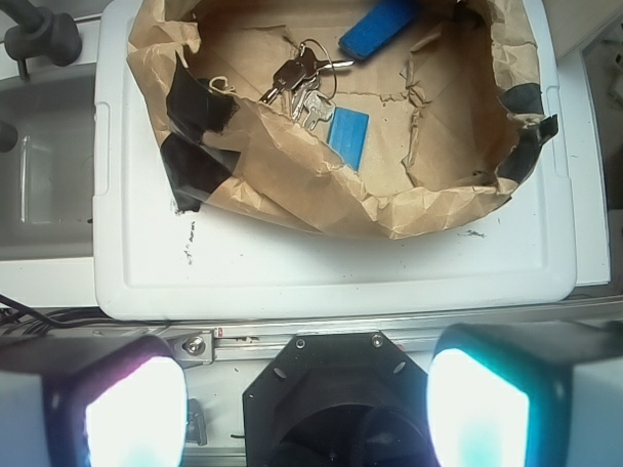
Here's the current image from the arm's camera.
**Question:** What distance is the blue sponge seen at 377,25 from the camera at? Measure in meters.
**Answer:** 0.285 meters

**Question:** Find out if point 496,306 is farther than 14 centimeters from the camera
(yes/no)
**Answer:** Yes

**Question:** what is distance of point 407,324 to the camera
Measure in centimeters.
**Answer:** 28.9 centimeters

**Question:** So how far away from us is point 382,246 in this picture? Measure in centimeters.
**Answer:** 29.0 centimeters

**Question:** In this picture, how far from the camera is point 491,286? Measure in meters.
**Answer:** 0.292 meters

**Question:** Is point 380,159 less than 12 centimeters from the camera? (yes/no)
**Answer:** No

